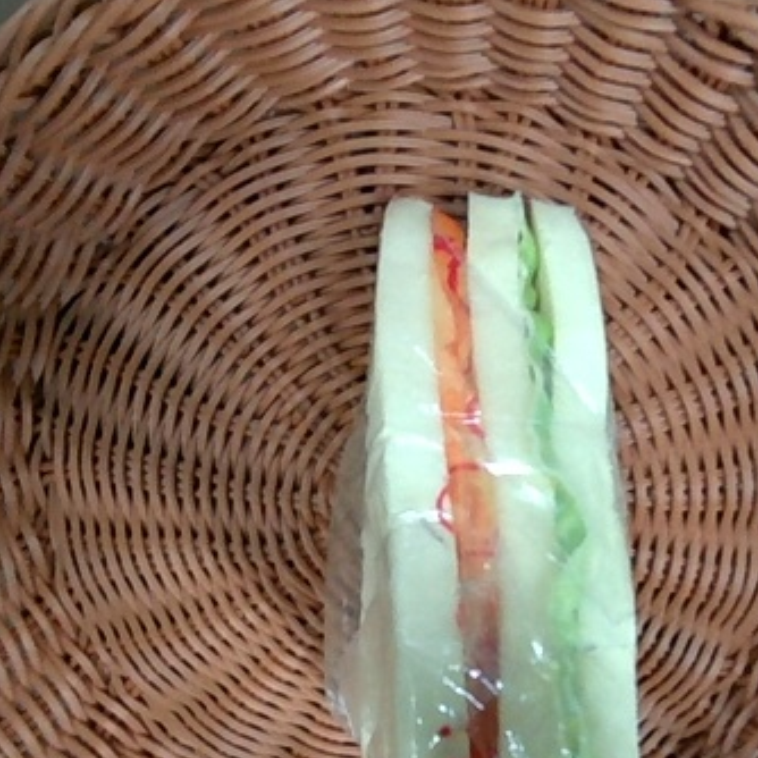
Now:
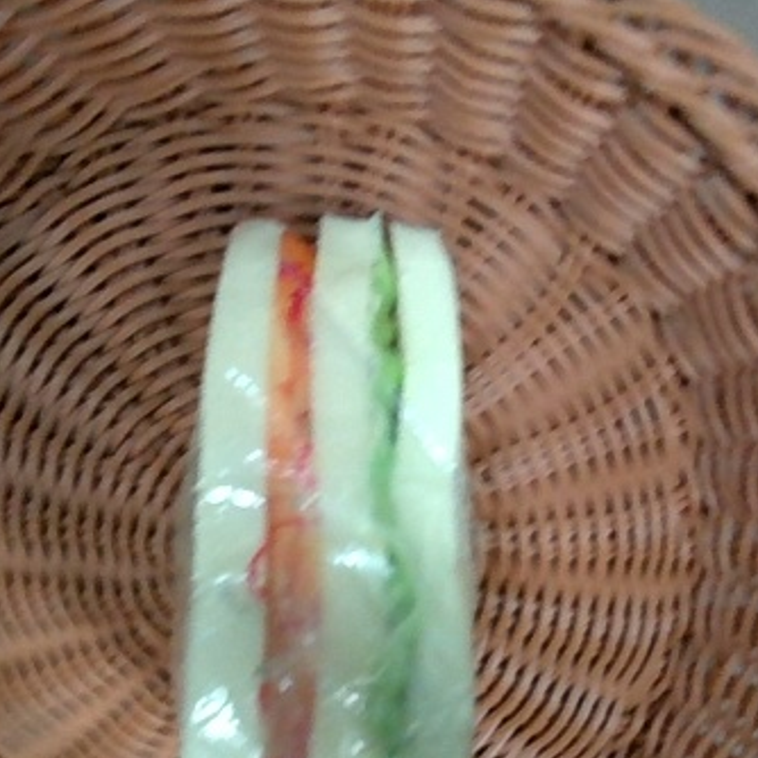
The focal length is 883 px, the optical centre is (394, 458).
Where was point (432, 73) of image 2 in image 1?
[566, 63]
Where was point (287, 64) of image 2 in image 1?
[430, 56]
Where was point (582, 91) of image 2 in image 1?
[711, 77]
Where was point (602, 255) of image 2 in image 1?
[715, 228]
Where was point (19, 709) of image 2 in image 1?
[166, 653]
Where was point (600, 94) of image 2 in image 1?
[729, 78]
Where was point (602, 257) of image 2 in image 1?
[715, 230]
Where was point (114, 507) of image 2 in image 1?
[261, 465]
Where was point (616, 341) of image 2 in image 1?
[727, 308]
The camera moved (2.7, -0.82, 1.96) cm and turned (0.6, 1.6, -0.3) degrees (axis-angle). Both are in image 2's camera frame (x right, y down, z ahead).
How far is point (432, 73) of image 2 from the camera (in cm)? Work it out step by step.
Match in image 1: (566, 63)
Lens distortion: small
Corrected for the turn = (566, 63) rotated by (-0.6, -1.6, 0.3) degrees = (542, 77)
Shift in x = 542 - 432 = 110 px
Pixels from centre = 542 - 394 = 148 px
Depth = (focal length × move right - pixels from centre × move ahead) / shift = (883 × 2.7 - 148 × 1.96) / 110 = (2384.1 - 290.08) / 110 = 2094.02 / 110 = 19.0 cm
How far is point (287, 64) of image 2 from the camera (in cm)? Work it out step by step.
Match in image 1: (430, 56)
Lens distortion: small
Corrected for the turn = (430, 56) rotated by (-0.6, -1.6, 0.3) degrees = (407, 68)
Shift in x = 407 - 287 = 120 px
Pixels from centre = 407 - 394 = 13 px
Depth = (focal length × move right - pixels from centre × move ahead) / shift = (883 × 2.7 - 13 × 1.96) / 120 = (2384.1 - 25.48) / 120 = 2358.62 / 120 = 19.7 cm
